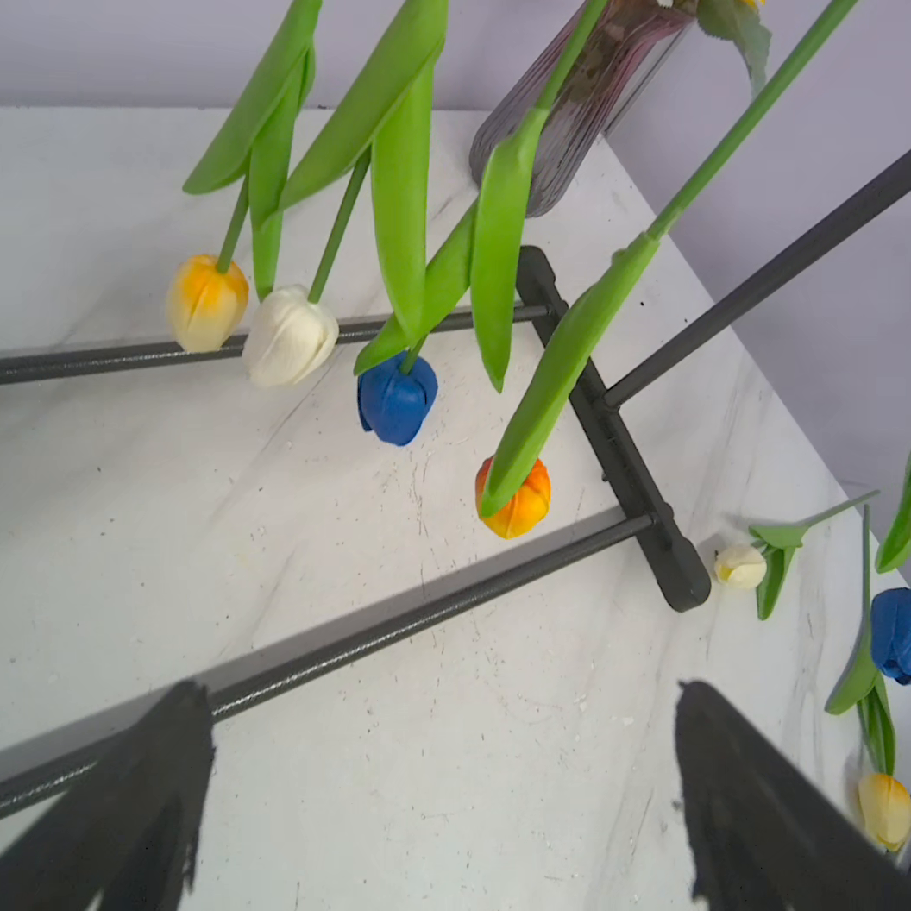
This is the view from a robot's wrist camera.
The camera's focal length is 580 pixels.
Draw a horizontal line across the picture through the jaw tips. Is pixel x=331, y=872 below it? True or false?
True.
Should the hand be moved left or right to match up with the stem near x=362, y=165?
left
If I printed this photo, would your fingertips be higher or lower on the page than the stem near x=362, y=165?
Lower.
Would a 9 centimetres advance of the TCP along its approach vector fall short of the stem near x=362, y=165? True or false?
True.
